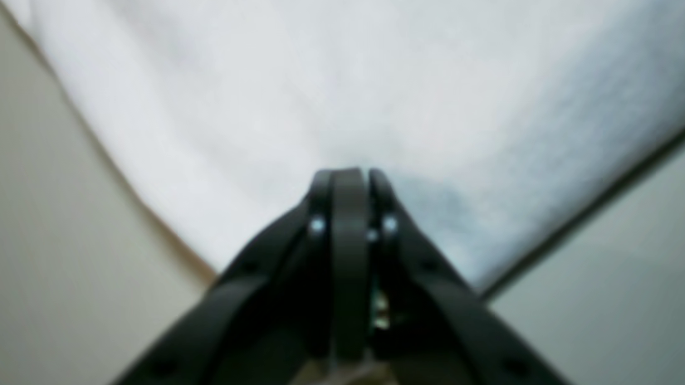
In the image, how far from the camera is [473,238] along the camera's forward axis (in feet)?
0.444

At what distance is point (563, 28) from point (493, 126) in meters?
0.034

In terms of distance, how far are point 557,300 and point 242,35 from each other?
0.133 meters

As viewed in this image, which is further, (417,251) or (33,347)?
(33,347)

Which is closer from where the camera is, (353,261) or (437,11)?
(353,261)

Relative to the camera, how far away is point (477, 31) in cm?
14.1

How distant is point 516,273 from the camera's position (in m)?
0.134

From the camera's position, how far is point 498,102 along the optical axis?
0.451 ft

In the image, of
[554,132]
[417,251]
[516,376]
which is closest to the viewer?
[516,376]

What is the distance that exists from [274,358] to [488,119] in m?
0.094

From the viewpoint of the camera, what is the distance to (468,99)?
14.0 cm

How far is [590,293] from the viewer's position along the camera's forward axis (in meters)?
0.128

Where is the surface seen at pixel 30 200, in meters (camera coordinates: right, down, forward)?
(-0.119, 0.003, 0.172)

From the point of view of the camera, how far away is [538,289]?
132mm

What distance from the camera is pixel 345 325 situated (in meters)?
0.097

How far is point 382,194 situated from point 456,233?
4.1 centimetres

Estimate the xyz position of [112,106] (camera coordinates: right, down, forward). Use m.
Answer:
(-0.083, -0.031, 0.166)

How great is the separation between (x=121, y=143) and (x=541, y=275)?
0.148m

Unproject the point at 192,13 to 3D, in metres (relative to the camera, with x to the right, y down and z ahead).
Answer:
(-0.052, -0.062, 0.162)

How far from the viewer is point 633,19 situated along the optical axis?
12.7 cm

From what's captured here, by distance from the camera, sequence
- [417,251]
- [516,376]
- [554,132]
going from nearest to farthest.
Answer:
[516,376] < [417,251] < [554,132]

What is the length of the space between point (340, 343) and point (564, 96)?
0.311ft
